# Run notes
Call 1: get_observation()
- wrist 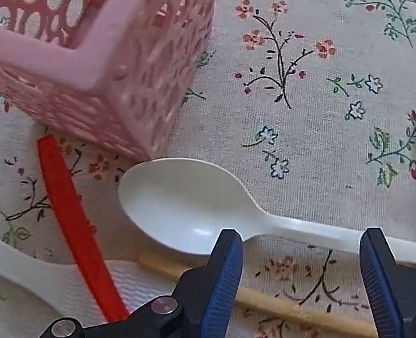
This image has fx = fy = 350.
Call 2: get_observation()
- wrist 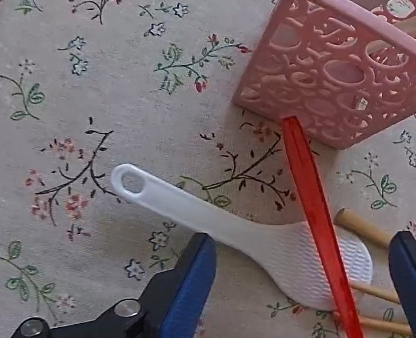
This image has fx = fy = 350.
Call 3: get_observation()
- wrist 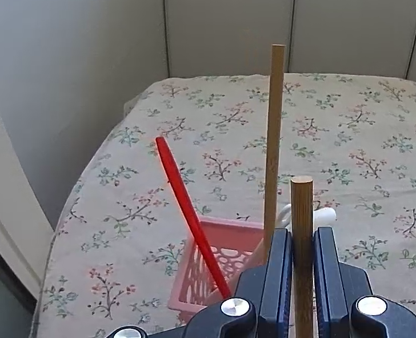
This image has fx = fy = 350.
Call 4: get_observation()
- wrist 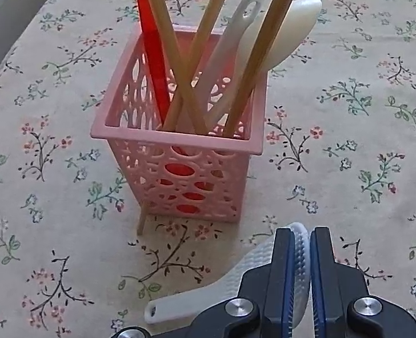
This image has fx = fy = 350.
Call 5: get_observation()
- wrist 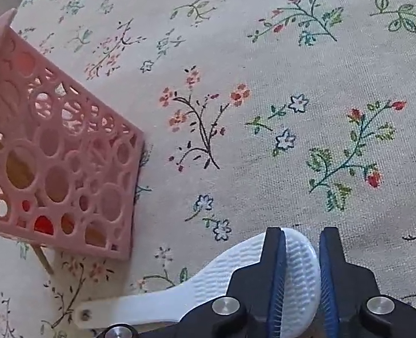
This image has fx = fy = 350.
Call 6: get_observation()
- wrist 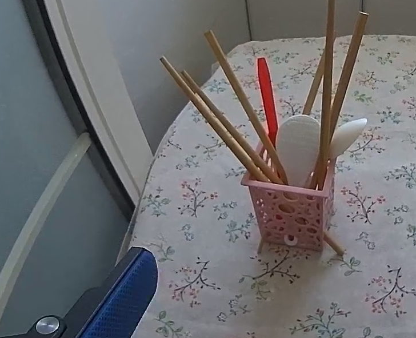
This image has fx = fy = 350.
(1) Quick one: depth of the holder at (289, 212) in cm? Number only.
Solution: 32.2
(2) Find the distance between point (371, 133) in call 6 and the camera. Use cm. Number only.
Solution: 45.7
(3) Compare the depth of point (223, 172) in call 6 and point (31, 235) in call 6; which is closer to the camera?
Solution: point (31, 235) in call 6
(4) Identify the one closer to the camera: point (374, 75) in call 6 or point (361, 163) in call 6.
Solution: point (361, 163) in call 6
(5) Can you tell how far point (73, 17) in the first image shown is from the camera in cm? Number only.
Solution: 15.0
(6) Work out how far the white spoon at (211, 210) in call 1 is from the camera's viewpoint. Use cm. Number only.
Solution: 14.0
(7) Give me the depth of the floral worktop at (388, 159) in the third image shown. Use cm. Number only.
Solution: 44.4
